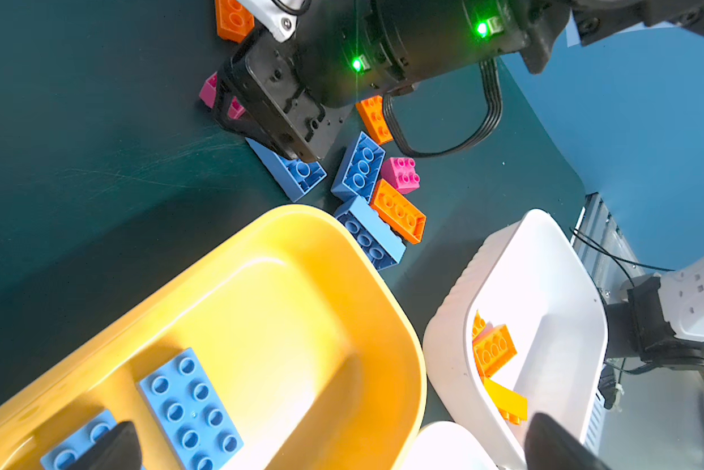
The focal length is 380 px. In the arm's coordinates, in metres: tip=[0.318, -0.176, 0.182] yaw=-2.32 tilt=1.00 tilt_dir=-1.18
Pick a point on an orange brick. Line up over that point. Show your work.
Orange brick: pixel (405, 218)
Where the gripper would land: (179, 414)
Offset right in the picture: about 0.196 m
Offset up in the picture: about 0.154 m
Picture right, in the arm's axes = (cos(yaw), sin(yaw)) = (cos(-2.32), sin(-2.32)) = (-0.681, -0.732)
Picture up, in the arm's axes = (-sin(yaw), cos(yaw)) = (0.732, -0.681)
Move = offset right * picture right + offset up * picture up = 0.196 * (-0.681, -0.732) + 0.154 * (0.732, -0.681) = (-0.021, -0.248) m
New position = tip + move = (0.318, -0.176) + (-0.021, -0.248) = (0.297, -0.424) m
Distance to move = sqrt((-0.021)^2 + (-0.248)^2) = 0.249 m
Lined up to begin with (within 0.02 m)? 0.249 >= 0.02, so no
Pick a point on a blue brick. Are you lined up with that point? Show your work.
Blue brick: pixel (178, 390)
Where the gripper would land: (179, 414)
Offset right in the picture: about -0.001 m
Offset up in the picture: about 0.010 m
Picture right, in the arm's axes = (cos(yaw), sin(yaw)) = (cos(-2.32), sin(-2.32)) = (-0.681, -0.732)
Picture up, in the arm's axes = (-sin(yaw), cos(yaw)) = (0.732, -0.681)
Move = offset right * picture right + offset up * picture up = -0.001 * (-0.681, -0.732) + 0.010 * (0.732, -0.681) = (0.008, -0.006) m
New position = tip + move = (0.318, -0.176) + (0.008, -0.006) = (0.326, -0.182) m
Distance to move = sqrt(0.008^2 + (-0.006)^2) = 0.010 m
Lined up (within 0.02 m)? 0.010 < 0.02, so yes
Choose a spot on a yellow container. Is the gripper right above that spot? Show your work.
Yellow container: pixel (291, 322)
Where the gripper would land: (179, 414)
Offset right in the picture: about 0.079 m
Offset up in the picture: about 0.053 m
Picture right, in the arm's axes = (cos(yaw), sin(yaw)) = (cos(-2.32), sin(-2.32)) = (-0.681, -0.732)
Picture up, in the arm's axes = (-sin(yaw), cos(yaw)) = (0.732, -0.681)
Move = offset right * picture right + offset up * picture up = 0.079 * (-0.681, -0.732) + 0.053 * (0.732, -0.681) = (-0.015, -0.094) m
New position = tip + move = (0.318, -0.176) + (-0.015, -0.094) = (0.303, -0.270) m
Distance to move = sqrt((-0.015)^2 + (-0.094)^2) = 0.095 m
Lined up (within 0.02 m)? 0.095 >= 0.02, so no
